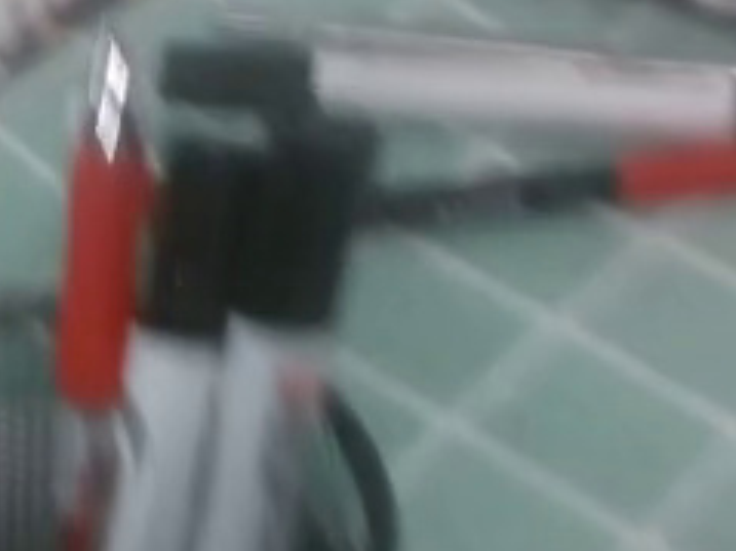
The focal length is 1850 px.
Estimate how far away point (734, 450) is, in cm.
41.2
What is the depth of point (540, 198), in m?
0.459
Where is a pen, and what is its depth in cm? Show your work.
Pixel: (247, 72)
Edges: (464, 124), (469, 47)
Size in the image = √((469 − 464)² + (124 − 47)²) = 77 px
True size ≈ 2.1 cm
Distance from the camera = focal length × true size / size in the image = 1850 × 2.1 / 77 = 50.5 cm
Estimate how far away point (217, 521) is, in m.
0.274
